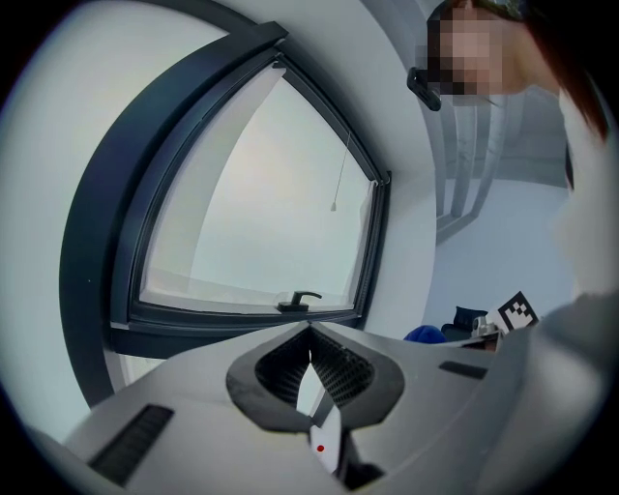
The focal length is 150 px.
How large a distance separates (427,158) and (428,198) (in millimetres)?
227

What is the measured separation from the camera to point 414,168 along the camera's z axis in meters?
0.688

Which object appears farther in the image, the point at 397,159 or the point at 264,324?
the point at 397,159

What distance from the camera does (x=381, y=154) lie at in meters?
0.698

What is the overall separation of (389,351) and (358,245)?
2.295 feet

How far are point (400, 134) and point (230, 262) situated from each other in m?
0.889

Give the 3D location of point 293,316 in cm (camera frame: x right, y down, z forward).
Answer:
(-4.1, 19.2, 39.0)

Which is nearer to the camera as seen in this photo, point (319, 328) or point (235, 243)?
point (319, 328)

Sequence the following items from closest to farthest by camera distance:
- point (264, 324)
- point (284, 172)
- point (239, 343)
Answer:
point (239, 343)
point (264, 324)
point (284, 172)

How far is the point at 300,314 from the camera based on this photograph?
0.415m

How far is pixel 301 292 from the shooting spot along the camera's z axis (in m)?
0.443

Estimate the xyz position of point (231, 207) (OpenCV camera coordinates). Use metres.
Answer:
(-0.177, -0.096, 0.309)

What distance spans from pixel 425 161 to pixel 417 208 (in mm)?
279

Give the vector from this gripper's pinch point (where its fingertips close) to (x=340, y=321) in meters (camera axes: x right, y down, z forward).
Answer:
(0.126, 0.243, 0.441)

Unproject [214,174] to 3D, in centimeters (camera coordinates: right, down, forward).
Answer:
(-20.7, -16.5, 26.9)

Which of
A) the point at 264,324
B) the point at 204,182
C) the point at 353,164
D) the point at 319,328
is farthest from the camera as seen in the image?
the point at 353,164

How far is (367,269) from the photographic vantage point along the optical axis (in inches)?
27.61

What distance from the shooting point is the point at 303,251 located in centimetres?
47.9

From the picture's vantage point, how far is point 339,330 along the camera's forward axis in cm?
9.0

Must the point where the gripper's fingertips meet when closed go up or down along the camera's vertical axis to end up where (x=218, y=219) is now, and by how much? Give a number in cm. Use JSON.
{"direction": "up", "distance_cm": 11.8}

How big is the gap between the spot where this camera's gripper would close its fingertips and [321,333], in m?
0.022

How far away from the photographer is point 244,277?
1.137 feet

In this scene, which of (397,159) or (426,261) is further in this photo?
(397,159)

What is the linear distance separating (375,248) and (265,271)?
576 mm

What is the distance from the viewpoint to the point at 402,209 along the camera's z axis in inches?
27.80

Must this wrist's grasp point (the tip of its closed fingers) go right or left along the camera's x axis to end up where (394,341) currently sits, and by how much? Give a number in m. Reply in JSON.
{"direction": "right", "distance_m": 0.042}

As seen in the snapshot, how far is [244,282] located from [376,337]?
1.114 ft
